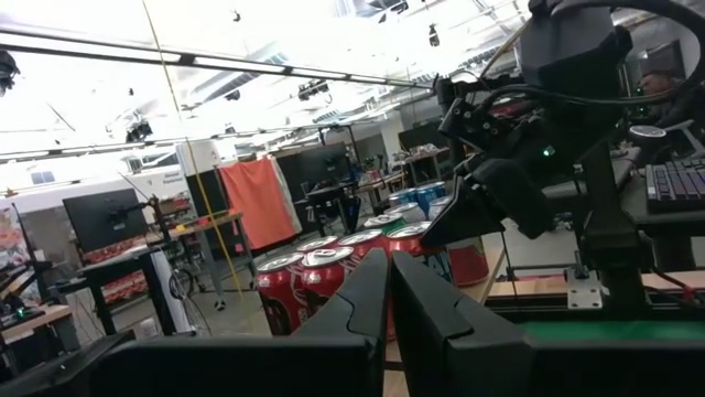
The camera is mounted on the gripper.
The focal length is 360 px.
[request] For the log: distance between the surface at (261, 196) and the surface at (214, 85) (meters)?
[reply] The actual distance between the surface at (261, 196) and the surface at (214, 85) is close to 1.62 meters.
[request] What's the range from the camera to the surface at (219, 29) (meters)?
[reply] Along the camera's viewing axis, the surface at (219, 29) is 3.55 meters out.
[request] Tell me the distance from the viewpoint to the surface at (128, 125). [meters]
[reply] Relative to the camera, the surface at (128, 125) sits at a depth of 4.65 meters.
